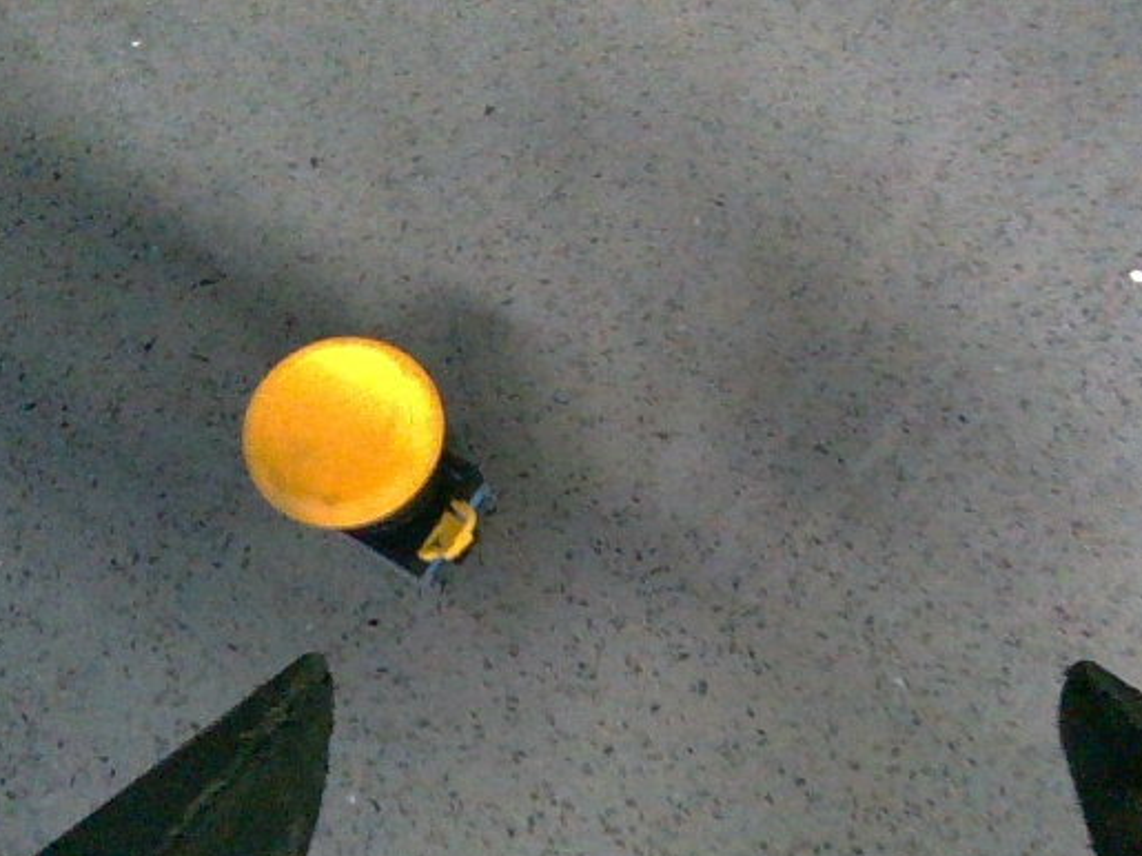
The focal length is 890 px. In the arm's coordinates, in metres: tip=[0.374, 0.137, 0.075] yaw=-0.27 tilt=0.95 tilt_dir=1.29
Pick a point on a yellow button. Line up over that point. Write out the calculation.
Yellow button: pixel (347, 426)
Going straight down, the gripper lands at: (638, 792)
Gap right in the picture ≈ -0.061 m
Gap up in the picture ≈ 0.058 m
Picture right, in the arm's axes = (cos(yaw), sin(yaw)) = (cos(-0.27), sin(-0.27)) = (0.964, -0.267)
Picture up, in the arm's axes = (-sin(yaw), cos(yaw)) = (0.267, 0.964)
Move = gap right × picture right + gap up × picture up = -0.061 × (0.964, -0.267) + 0.058 × (0.267, 0.964) = (-0.043, 0.072) m
New position = tip + move = (0.374, 0.137) + (-0.043, 0.072) = (0.331, 0.209) m
Length of the move = √((-0.043)² + 0.072²) = 0.084 m
Lined up before moving (within 0.02 m)? 0.084 ≥ 0.02, so no
